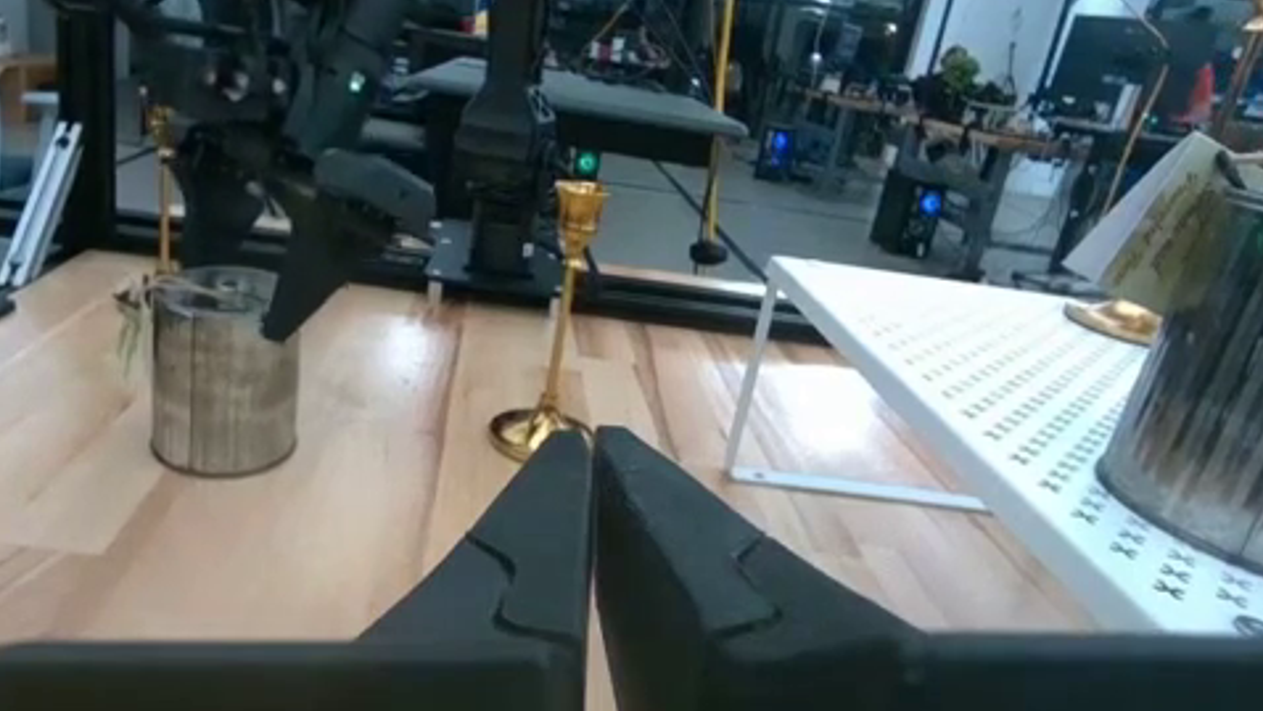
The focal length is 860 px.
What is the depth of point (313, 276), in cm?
42.0
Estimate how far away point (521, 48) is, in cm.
69.0
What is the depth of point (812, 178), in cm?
480.7
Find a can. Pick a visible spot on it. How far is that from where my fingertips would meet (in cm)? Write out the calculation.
Where the fingertips would meet: pixel (596, 464), depth ≈ 10.9 cm
Can: pixel (223, 368), depth ≈ 42.5 cm
Forward = object depth − fingertip depth = 42.5 − 10.9 = 31.6 cm
Right of the fingertips ≈ -15.3 cm
Down from the fingertips ≈ 0.7 cm
Total distance = √(forward² + right² + down²) = √(31.6² + (-15.3)² + 0.7²) = 35.1 cm
